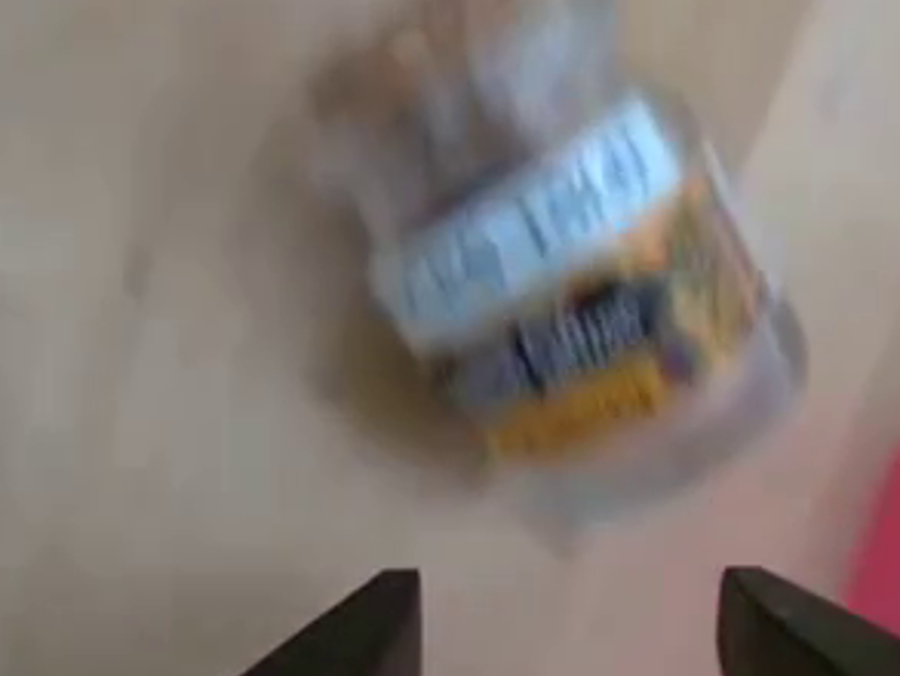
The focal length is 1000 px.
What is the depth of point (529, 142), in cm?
10.1
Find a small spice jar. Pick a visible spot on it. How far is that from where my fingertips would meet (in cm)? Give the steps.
Where the fingertips would meet: at (568, 604), depth ≈ 10.9 cm
Small spice jar: at (594, 321), depth ≈ 10.4 cm
Forward = object depth - fingertip depth = 10.4 - 10.9 = -0.5 cm
Right of the fingertips ≈ 0.2 cm
Down from the fingertips ≈ -3.0 cm
Straight-line distance = sqrt(forward^2 + right^2 + down^2) = sqrt((-0.5)^2 + 0.2^2 + (-3.0)^2) = 3.0 cm
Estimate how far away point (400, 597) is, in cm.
9.8
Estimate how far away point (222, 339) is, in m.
0.120
